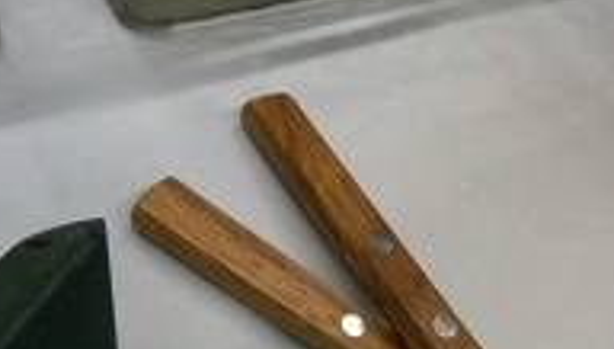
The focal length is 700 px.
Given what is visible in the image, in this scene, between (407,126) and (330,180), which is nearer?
(330,180)

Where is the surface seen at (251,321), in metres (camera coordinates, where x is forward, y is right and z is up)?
(0.170, -0.014, -0.036)

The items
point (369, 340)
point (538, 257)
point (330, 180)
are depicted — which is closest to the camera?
point (369, 340)

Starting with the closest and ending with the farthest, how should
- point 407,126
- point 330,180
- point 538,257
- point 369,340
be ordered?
point 369,340
point 330,180
point 538,257
point 407,126

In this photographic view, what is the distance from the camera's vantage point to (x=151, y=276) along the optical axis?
0.171m

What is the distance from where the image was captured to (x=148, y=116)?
202 millimetres

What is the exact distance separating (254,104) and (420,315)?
7.9cm

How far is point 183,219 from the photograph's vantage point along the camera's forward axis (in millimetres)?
171

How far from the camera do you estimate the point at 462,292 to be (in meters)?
0.193

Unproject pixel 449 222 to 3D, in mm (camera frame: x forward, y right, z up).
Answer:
(209, 43, -15)

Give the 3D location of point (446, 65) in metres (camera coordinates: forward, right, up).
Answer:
(0.256, 0.051, 0.040)

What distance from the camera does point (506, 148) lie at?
237 millimetres

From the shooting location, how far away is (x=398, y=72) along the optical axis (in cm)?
24.6

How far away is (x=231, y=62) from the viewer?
226 millimetres

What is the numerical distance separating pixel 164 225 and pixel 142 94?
0.054 metres

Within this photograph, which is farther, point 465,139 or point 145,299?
point 465,139

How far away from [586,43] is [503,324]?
0.154m

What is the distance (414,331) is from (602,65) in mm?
177

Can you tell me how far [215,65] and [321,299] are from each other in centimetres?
9.1

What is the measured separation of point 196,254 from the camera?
0.168m

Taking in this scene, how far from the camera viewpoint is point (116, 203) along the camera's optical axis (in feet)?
0.595

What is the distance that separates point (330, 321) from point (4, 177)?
0.295 ft
